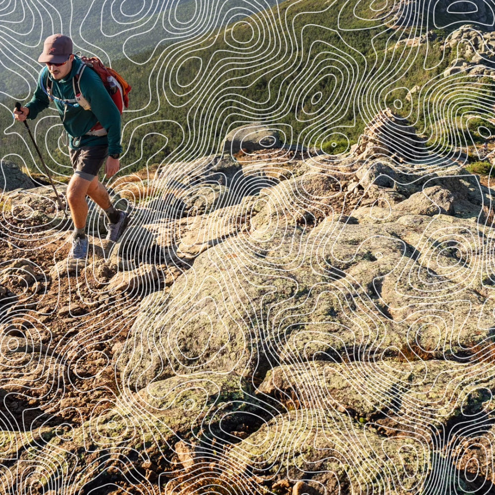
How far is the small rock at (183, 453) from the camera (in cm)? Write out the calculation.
Edge pixels: (178, 441), (191, 467)
Actual size ≈ 23.5 cm
Size in pixels = √((191 − 178)² + (467 − 441)²) = 29 px
Focal length ≈ 450 px
Depth = focal length × actual size / size in pixels = 450 × 23.5 / 29 = 364.7 cm
